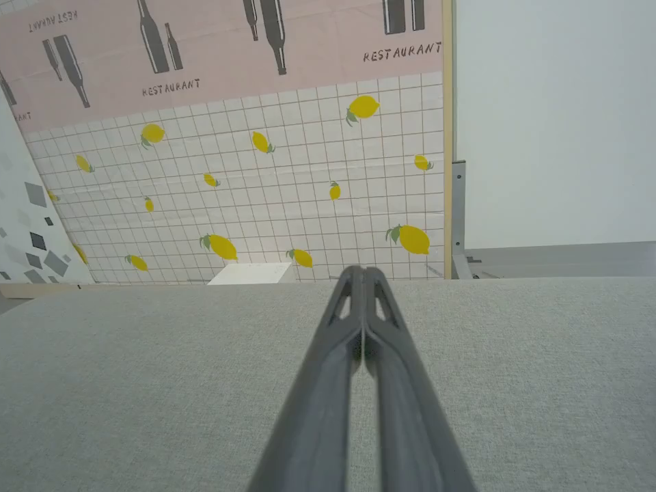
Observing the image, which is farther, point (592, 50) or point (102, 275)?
point (102, 275)

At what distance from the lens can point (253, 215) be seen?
100.4 cm

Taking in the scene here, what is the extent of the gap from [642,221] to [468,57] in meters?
0.705

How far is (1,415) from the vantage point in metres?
0.307

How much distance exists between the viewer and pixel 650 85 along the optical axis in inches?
30.38

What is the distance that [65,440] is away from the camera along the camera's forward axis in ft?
0.861

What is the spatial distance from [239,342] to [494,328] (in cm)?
25.5

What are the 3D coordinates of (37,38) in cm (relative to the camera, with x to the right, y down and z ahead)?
(-78.9, -56.5, 91.6)

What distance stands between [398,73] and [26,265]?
153.2 cm

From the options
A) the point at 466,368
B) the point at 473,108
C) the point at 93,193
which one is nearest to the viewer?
the point at 466,368

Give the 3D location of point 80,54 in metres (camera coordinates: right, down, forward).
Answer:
(-0.663, -0.514, 0.909)

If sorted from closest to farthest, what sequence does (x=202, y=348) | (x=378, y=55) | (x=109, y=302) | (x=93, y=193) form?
(x=202, y=348), (x=109, y=302), (x=378, y=55), (x=93, y=193)

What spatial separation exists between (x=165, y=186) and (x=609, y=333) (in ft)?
3.567

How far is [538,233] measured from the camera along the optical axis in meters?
1.003

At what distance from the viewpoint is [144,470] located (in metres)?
0.225

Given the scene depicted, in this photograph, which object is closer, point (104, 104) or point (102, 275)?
point (104, 104)

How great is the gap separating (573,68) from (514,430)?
96.0 centimetres

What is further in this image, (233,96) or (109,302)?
(233,96)

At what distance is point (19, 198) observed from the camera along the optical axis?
46.92 inches

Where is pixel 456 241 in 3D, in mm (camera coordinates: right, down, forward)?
(393, -13, 1005)

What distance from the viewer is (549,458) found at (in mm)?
204

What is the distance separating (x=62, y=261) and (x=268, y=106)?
102.4 cm

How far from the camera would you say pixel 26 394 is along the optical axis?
1.078 ft
